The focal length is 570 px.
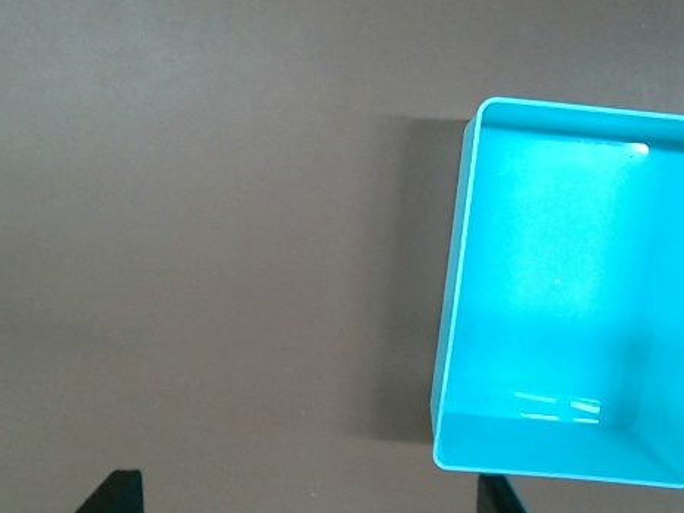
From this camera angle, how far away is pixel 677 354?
0.527m

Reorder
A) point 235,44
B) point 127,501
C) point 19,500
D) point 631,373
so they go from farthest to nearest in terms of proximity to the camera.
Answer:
point 19,500
point 631,373
point 235,44
point 127,501

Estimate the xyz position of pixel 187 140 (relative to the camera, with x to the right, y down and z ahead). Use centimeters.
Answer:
(-14.8, -11.1, 55.7)

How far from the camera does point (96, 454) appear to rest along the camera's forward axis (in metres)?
0.610

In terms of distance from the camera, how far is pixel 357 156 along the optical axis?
21.91 inches

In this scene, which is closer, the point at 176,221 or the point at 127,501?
the point at 127,501

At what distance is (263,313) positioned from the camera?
58.2 cm

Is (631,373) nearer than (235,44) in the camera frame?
No

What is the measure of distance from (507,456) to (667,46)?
41.2 cm

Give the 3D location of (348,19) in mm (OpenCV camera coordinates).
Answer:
(6, -219, 537)

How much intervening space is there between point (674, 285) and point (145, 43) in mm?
553

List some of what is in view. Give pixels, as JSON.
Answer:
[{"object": "bin", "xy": [459, 364]}]

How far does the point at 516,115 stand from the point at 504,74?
60 mm

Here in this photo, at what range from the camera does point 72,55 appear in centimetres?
54.6

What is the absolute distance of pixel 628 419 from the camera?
586 millimetres

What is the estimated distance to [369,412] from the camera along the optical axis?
597 mm

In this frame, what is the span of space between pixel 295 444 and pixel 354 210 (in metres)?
0.258

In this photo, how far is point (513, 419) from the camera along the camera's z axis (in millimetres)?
591
